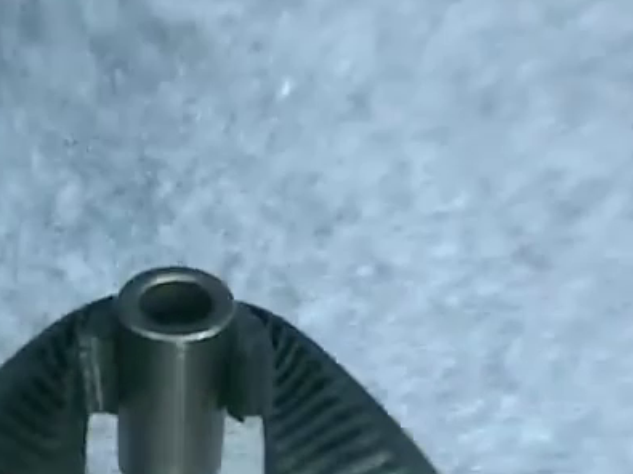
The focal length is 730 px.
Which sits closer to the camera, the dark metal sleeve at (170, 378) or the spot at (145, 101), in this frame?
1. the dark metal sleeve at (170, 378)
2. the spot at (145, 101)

1

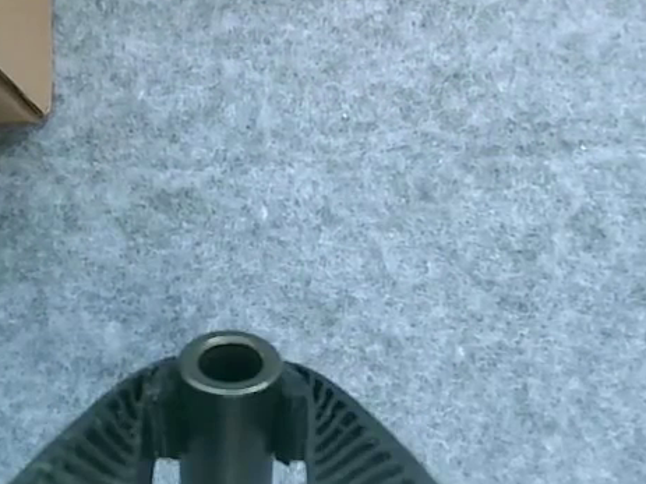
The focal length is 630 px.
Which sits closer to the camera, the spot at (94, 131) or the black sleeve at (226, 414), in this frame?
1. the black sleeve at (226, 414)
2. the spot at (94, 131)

1

